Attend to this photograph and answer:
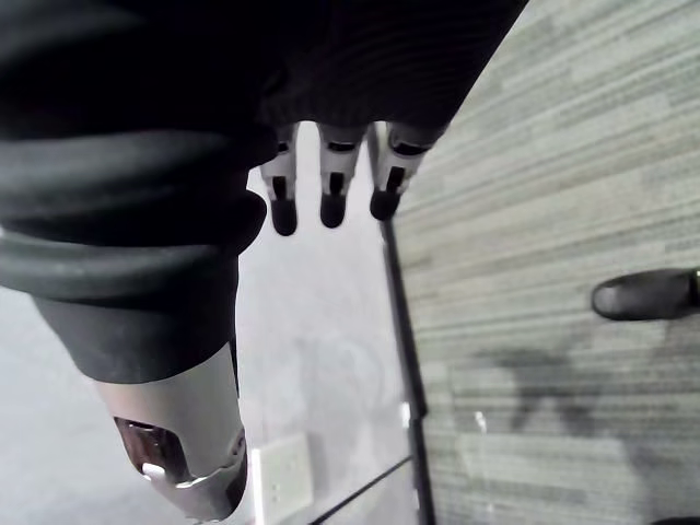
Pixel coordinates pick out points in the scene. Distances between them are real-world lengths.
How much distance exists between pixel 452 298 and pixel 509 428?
23.4cm

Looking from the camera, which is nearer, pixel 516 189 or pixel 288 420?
pixel 288 420

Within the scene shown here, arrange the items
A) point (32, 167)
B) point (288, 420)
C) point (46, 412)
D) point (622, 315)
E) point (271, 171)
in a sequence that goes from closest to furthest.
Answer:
1. point (32, 167)
2. point (271, 171)
3. point (46, 412)
4. point (288, 420)
5. point (622, 315)

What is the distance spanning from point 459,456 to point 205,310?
0.662m

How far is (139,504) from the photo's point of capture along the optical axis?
27.5 cm

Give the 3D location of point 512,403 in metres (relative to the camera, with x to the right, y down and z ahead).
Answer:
(0.283, 0.215, 0.546)

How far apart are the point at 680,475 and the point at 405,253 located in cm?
51.7

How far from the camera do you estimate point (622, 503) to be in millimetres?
449

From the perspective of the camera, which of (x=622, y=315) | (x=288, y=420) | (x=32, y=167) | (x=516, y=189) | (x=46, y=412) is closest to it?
(x=32, y=167)

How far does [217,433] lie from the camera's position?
0.253ft

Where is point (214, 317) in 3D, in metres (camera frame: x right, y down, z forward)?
(-0.024, 0.009, 0.064)

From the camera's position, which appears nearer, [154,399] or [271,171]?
[154,399]

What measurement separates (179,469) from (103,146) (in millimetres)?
68

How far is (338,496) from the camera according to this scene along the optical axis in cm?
44.6

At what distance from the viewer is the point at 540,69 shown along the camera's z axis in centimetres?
56.2

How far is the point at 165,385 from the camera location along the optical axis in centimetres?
6.1

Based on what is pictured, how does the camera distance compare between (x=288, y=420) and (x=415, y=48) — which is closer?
(x=415, y=48)

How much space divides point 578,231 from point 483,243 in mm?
139

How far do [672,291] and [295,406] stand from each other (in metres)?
0.524

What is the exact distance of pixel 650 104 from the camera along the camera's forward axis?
46.7 centimetres

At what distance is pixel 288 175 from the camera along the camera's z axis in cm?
12.9

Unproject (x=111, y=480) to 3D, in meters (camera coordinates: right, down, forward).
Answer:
(-0.187, 0.168, 0.264)

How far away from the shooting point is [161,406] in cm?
6.3
